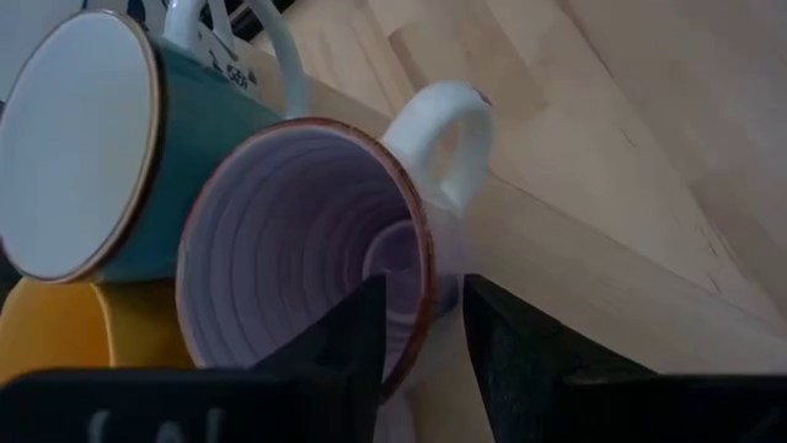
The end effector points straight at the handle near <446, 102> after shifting 0 centimeters to the right and 5 centimeters up.
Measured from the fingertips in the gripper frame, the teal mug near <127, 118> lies 9 centimeters to the left, 4 centimeters up and 3 centimeters forward.
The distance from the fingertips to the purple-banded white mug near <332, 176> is 5 centimeters.
